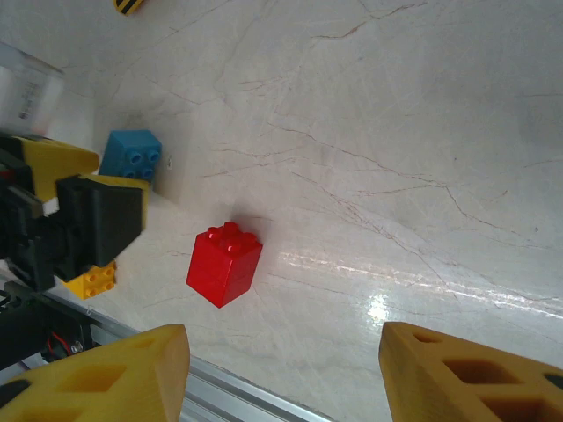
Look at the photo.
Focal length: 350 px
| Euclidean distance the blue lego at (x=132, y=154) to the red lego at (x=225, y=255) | 10.3 centimeters |
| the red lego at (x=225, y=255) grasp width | 4.2 centimeters |
